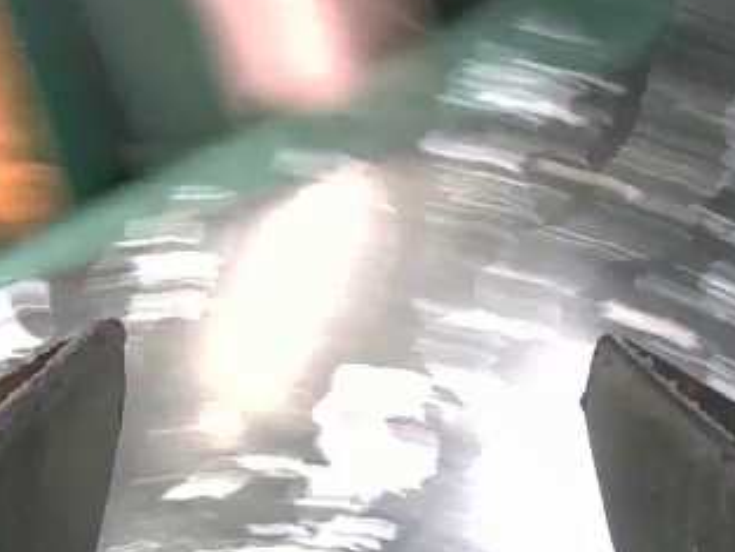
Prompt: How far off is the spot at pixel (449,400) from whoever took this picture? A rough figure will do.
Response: about 30 centimetres

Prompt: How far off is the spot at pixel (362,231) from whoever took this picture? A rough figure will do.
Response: about 30 centimetres

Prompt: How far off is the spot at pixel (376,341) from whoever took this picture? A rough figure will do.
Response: about 31 centimetres

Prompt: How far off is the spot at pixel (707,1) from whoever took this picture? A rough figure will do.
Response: about 26 centimetres

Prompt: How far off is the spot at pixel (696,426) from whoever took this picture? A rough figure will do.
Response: about 10 centimetres

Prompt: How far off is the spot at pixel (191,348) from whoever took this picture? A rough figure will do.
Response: about 33 centimetres

